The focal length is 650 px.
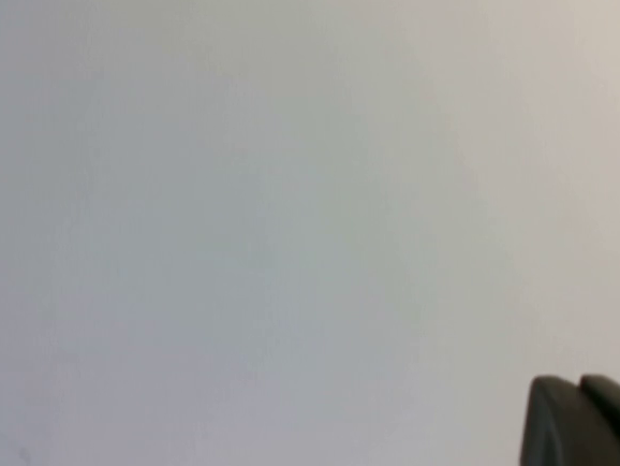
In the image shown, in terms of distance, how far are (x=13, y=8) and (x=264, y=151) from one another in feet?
0.72

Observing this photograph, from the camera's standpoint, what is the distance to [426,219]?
1.835ft

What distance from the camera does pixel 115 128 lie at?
1.724 ft

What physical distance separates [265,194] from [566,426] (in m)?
0.46

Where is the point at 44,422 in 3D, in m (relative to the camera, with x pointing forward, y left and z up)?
(0.545, 0.221, -0.158)

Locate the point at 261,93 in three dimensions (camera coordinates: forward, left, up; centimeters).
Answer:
(53.3, 4.0, 11.3)

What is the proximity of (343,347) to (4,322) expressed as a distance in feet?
0.92

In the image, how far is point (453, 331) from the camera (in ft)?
1.88

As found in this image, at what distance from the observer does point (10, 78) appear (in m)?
0.51

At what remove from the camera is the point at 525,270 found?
0.57m

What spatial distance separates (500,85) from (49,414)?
468mm

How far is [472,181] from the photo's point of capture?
560 millimetres

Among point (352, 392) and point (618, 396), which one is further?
point (352, 392)

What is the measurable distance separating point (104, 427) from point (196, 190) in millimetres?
215

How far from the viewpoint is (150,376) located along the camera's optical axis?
0.55 m

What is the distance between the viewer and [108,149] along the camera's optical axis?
527mm

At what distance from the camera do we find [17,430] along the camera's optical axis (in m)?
0.54

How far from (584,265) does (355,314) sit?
209 mm

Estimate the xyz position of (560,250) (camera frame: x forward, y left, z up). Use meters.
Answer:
(0.576, -0.221, -0.016)

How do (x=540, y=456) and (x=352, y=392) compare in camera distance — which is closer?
(x=540, y=456)
